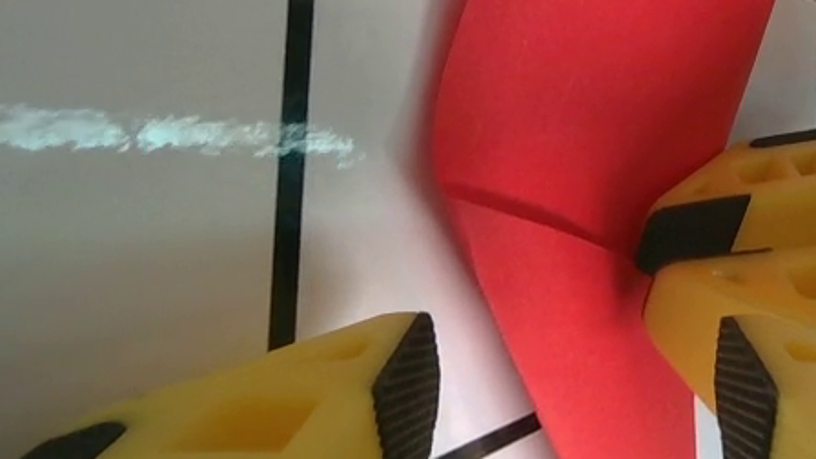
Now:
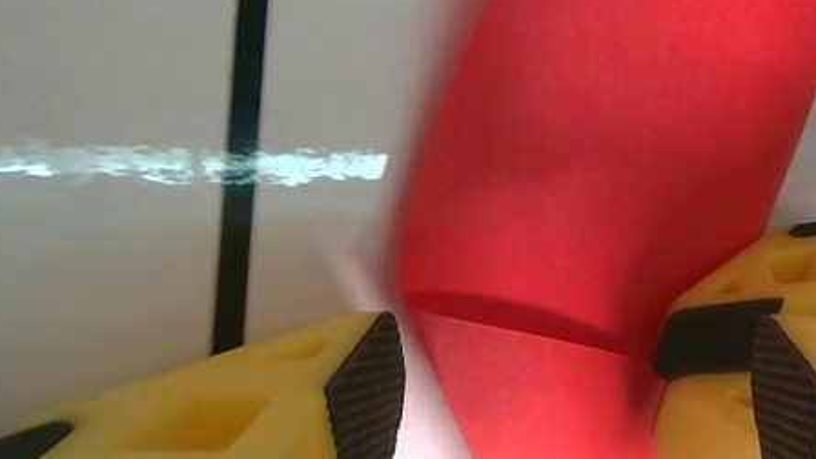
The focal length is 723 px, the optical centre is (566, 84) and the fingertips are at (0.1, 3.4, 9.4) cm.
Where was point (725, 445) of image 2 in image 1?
[715, 317]
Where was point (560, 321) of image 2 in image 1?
[564, 219]
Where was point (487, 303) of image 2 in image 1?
[503, 200]
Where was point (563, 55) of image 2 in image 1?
out of view
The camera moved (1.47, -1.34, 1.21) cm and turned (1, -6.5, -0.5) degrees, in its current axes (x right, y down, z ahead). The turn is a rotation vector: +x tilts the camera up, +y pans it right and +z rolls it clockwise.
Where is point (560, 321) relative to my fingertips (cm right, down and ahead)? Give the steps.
In image 1: (564, 219)
Lens distortion: small
With the camera's turn undone = (564, 219) rotated by (-1, 6.5, 0.5) degrees = (645, 233)
Parallax in y = 233 - 321 = -88 px
Pixels from centre = 233 - 84 = 149 px
Depth = (focal length * move down - pixels from centre * move ahead) / parallax = (723 * (-1.34) - 149 * 1.21) / (-88) = (-968.82 - 180.29) / (-88) = -1149.11 / (-88) = 13.1 cm
Right of the camera = (x - centre x) * depth / focal length = (560 - 566) * 13.1 / 723 = -0.1 cm
Down from the camera = (y - centre y) * depth / focal length = (321 - 84) * 13.1 / 723 = 4.3 cm
From the fingertips = (right, down, depth) - fingertips = (-0.1, 4.3, 13.1) - (0.1, 3.4, 9.4) = (-0.2, 0.9, 3.7) cm
Between the fingers? no
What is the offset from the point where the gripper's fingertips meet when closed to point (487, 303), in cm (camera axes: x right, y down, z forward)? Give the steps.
In image 1: (503, 200)
Lens distortion: small
With the camera's turn undone = (503, 200) rotated by (-1, 6.5, 0.5) degrees = (584, 212)
Parallax in x = 584 - 487 = 97 px
Pixels from centre = 584 - 566 = 18 px
Depth = (focal length * move right - pixels from centre * move ahead) / parallax = (723 * 1.47 - 18 * 1.21) / 97 = (1062.81 - 21.78) / 97 = 1041.03 / 97 = 10.7 cm
Right of the camera = (x - centre x) * depth / focal length = (487 - 566) * 10.7 / 723 = -1.2 cm
Down from the camera = (y - centre y) * depth / focal length = (303 - 84) * 10.7 / 723 = 3.2 cm
From the fingertips = (right, down, depth) - fingertips = (-1.2, 3.2, 10.7) - (0.1, 3.4, 9.4) = (-1.3, -0.2, 1.3) cm
Between the fingers? maybe
